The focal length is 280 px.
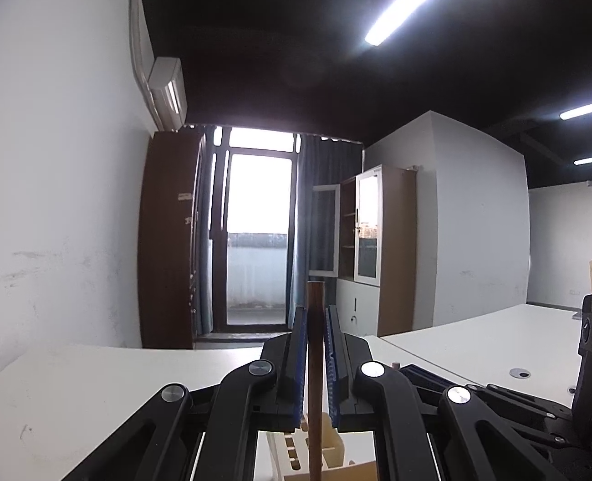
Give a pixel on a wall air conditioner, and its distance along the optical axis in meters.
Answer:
[169,89], 1.609 meters

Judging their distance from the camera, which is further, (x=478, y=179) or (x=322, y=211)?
(x=322, y=211)

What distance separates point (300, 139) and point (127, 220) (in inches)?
85.86

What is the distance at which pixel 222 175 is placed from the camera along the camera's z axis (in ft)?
9.94

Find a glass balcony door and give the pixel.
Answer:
[258,239]

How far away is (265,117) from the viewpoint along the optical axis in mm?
2874

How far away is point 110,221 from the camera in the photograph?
1.28 m

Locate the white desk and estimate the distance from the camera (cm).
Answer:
[96, 385], 41.6 cm

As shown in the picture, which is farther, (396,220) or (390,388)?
(396,220)

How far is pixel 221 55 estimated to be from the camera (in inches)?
77.75

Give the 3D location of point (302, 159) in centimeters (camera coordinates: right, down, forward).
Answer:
(6.8, -91.2, 307.6)

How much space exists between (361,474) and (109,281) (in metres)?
1.54

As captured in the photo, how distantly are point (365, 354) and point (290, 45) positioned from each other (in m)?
2.45

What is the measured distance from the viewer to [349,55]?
1972mm

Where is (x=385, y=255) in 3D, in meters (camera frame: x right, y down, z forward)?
(0.708, 0.116, 2.154)

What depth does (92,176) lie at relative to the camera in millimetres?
1005

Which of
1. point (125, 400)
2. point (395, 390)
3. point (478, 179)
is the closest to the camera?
point (395, 390)

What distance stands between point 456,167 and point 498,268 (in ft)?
3.52

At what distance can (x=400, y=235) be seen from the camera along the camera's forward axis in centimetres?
219.4

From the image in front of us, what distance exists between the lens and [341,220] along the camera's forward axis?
2.83m
